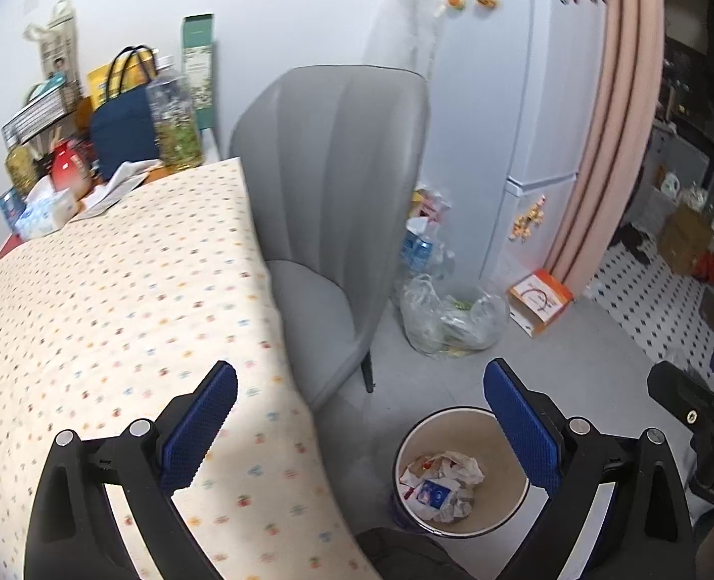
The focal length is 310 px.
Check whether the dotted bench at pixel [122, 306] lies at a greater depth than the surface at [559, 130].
Nope.

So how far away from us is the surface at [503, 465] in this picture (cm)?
49.0

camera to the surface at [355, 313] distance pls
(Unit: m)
0.614

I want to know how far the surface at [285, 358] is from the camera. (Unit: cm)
25.3

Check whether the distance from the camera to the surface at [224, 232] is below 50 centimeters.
Yep.

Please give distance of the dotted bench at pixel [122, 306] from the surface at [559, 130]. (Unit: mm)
1086

